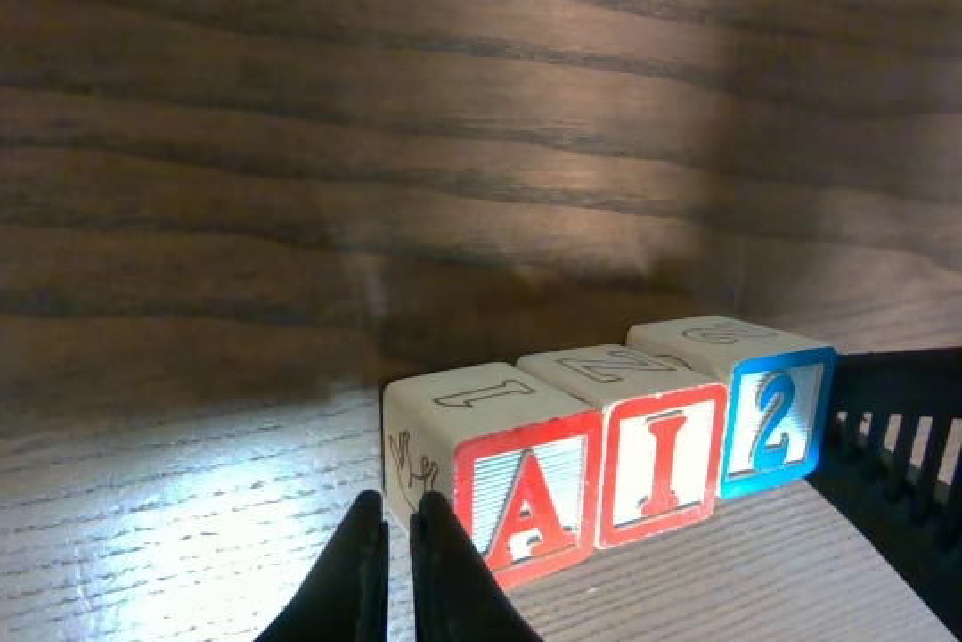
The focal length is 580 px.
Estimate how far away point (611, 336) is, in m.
0.136
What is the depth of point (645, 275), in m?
0.135
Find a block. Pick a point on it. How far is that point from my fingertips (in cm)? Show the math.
Where the fingertips would meet: at (390, 526), depth: about 9.5 cm
Block: at (492, 437), depth: about 9.2 cm
Ahead = object depth - fingertip depth = 9.2 - 9.5 = -0.3 cm
Right of the fingertips: about 1.6 cm
Down from the fingertips: about -1.5 cm
Total distance = sqrt(ahead^2 + right^2 + down^2) = sqrt((-0.3)^2 + 1.6^2 + (-1.5)^2) = 2.2 cm
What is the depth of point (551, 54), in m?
0.115
